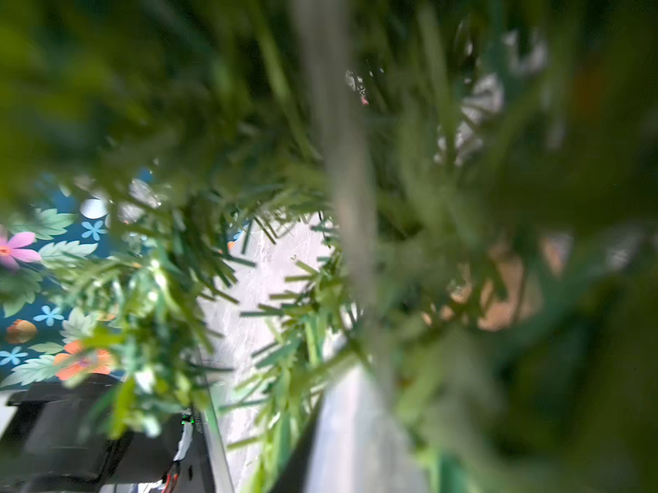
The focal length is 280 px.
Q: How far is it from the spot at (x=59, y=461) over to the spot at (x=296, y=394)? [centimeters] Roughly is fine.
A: About 31 cm.
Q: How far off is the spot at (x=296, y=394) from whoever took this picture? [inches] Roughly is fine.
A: 4 in, roughly.
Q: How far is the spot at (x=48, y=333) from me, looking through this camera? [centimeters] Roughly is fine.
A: Somewhere near 55 cm.
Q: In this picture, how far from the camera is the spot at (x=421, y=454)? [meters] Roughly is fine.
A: Approximately 0.07 m.
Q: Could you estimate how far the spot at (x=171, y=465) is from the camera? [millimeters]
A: Roughly 347 mm.
